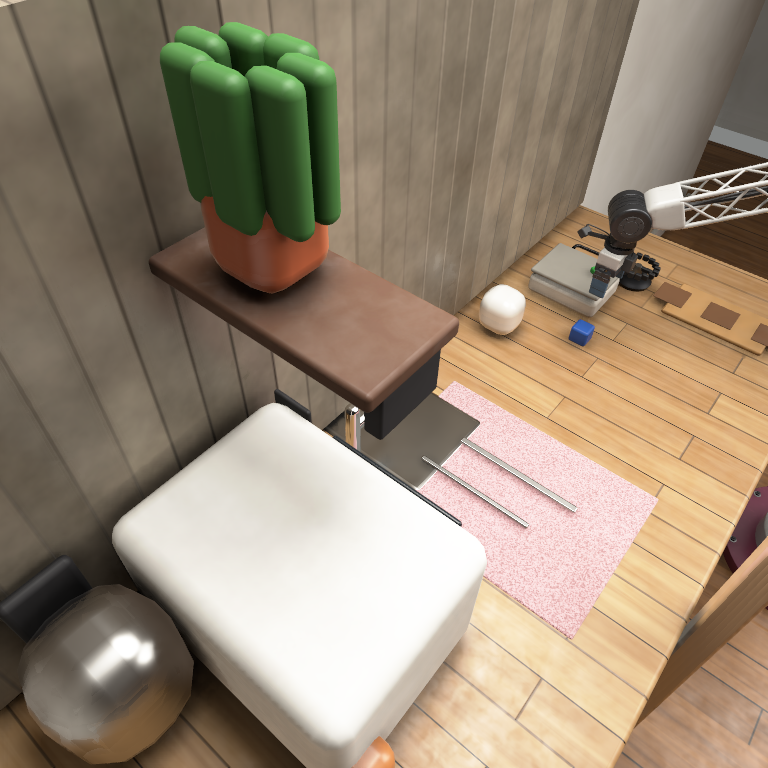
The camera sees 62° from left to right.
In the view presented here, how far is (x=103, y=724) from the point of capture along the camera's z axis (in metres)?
0.887

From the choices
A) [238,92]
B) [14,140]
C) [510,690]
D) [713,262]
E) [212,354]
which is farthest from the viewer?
[713,262]

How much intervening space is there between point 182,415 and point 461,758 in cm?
73.3

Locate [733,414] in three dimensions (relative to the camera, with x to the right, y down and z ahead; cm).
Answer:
(86.0, 7.5, 158.1)

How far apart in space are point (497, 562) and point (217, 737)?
23.65 inches

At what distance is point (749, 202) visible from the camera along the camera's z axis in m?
3.951

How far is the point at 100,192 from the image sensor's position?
2.501 ft

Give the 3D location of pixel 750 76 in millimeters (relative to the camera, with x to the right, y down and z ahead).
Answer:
(2474, -2076, 4337)

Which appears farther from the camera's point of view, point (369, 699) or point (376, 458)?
point (376, 458)

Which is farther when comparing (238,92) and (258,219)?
(258,219)

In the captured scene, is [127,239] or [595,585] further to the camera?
[595,585]

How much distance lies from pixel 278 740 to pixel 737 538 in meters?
1.916

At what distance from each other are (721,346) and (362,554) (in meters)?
1.278

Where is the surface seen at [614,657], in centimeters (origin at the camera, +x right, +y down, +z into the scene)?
(42.2, 50.1, 117.8)

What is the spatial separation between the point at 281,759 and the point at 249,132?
96.3 centimetres

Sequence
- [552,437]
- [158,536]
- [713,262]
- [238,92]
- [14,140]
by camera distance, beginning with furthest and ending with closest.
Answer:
[713,262], [552,437], [158,536], [14,140], [238,92]

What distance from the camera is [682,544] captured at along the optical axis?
1337mm

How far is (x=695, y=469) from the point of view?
1467 millimetres

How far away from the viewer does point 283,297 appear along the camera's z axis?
814mm

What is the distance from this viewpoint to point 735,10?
2.769m

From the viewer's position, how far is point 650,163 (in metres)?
2.890

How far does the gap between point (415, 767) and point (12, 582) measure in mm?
697

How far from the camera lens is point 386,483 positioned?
1060mm
